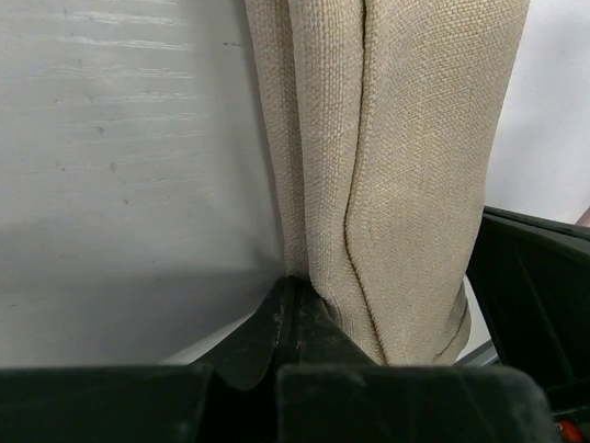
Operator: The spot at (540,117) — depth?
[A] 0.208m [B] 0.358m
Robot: [A]
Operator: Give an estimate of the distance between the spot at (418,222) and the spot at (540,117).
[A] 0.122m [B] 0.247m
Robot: [A]
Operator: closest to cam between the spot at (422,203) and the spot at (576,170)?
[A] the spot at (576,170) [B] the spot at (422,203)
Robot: [B]
